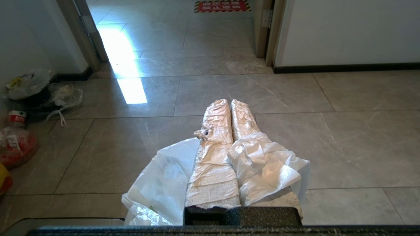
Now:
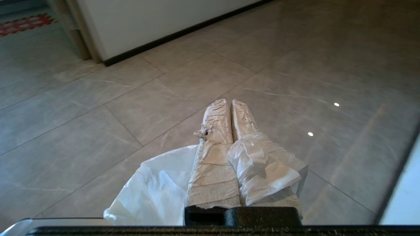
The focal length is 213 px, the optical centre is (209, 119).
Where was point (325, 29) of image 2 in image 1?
hidden
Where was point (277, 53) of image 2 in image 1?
hidden
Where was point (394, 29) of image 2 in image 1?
hidden
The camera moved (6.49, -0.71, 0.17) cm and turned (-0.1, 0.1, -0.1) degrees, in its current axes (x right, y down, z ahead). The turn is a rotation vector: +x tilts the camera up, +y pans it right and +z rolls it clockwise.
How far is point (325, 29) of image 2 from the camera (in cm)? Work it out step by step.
Match in image 1: hidden, so can't triangulate
Depth ≈ 180.1 cm
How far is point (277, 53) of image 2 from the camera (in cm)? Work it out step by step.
Match in image 1: hidden, so can't triangulate
Depth ≈ 152.2 cm
